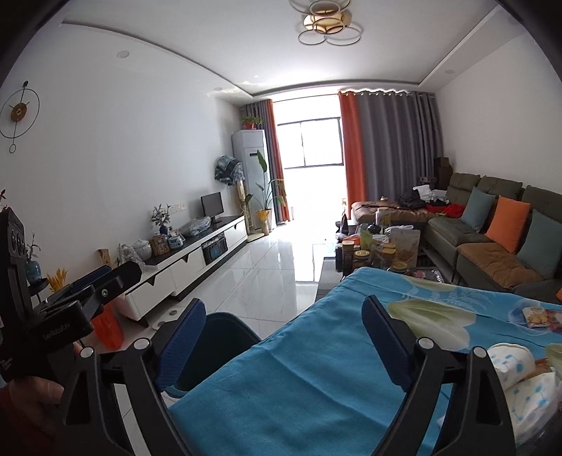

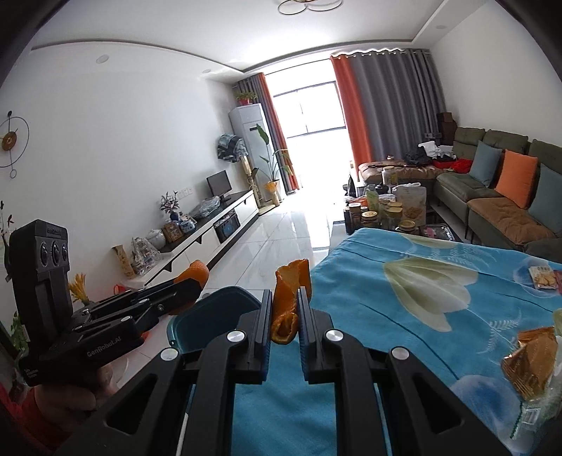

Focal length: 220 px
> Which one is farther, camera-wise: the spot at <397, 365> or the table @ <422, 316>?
The table @ <422, 316> is further away.
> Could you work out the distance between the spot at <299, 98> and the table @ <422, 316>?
Best guess: 3.98 metres.
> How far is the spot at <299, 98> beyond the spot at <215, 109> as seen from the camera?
Approximately 0.43 metres.
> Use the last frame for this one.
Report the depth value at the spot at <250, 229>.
I'd estimate 2.69 metres.
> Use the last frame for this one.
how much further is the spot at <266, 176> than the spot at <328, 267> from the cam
About 2.97 metres.
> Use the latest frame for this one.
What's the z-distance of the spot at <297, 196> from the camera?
3.53 metres, roughly.
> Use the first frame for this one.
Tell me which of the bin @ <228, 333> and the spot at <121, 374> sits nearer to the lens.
Looks like the spot at <121, 374>.
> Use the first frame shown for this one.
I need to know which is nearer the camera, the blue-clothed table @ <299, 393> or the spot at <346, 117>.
Going with the blue-clothed table @ <299, 393>.
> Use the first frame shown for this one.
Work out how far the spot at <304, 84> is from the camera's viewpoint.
The spot at <304, 84> sits about 2.70 metres away.
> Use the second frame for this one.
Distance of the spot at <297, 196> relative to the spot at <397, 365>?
Close to 3.57 metres.
